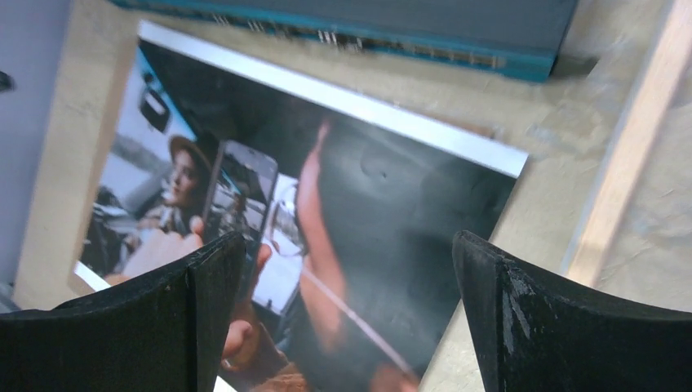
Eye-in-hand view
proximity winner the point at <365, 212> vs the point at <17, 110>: point at <365, 212>
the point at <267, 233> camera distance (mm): 310
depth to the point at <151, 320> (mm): 81
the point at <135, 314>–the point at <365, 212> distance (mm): 209
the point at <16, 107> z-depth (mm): 447
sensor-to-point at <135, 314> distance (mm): 75
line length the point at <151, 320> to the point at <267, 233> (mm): 231
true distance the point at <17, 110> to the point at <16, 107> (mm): 4
